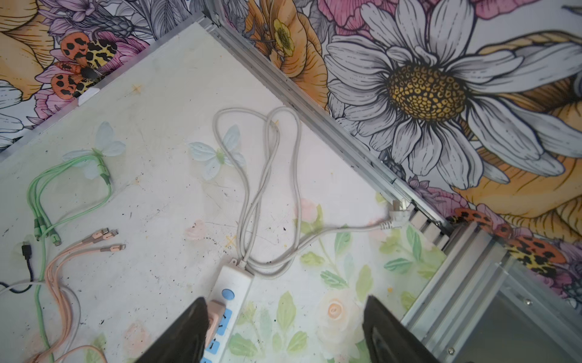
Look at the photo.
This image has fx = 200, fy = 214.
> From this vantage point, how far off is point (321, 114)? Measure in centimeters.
Around 47.0 centimeters.
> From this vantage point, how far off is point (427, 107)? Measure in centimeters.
Around 29.2 centimeters.
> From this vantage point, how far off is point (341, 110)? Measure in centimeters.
Around 43.4 centimeters.
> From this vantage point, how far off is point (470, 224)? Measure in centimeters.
Around 36.8 centimeters.
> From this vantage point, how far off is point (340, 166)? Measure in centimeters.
Around 39.3 centimeters.
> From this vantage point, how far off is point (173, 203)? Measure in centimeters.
Around 37.4 centimeters.
